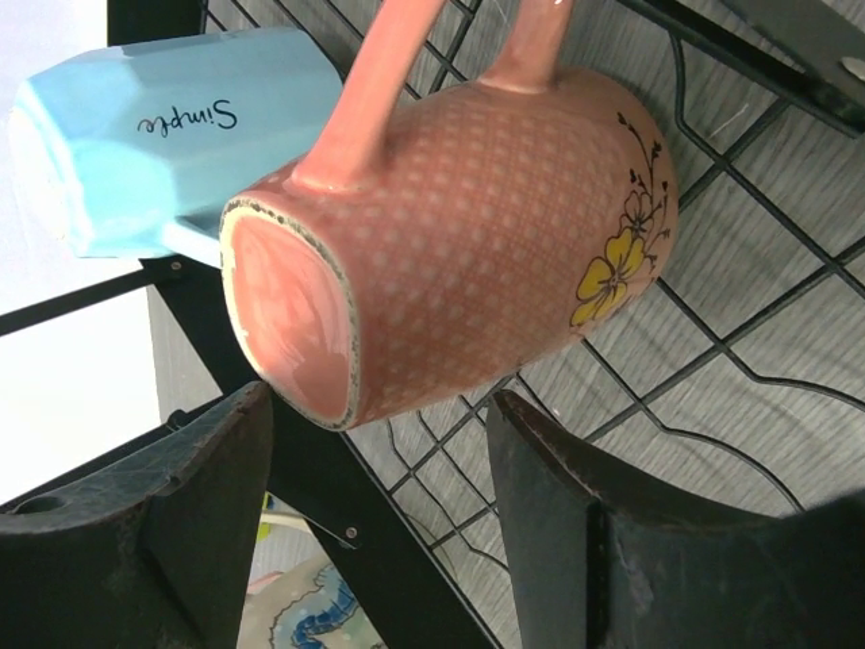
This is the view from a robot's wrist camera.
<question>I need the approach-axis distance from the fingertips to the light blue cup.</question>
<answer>9.3 cm</answer>
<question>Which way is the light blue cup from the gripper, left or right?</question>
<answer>left</answer>
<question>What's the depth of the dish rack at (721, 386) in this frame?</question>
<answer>17.5 cm</answer>
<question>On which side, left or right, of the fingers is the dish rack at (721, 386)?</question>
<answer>right</answer>
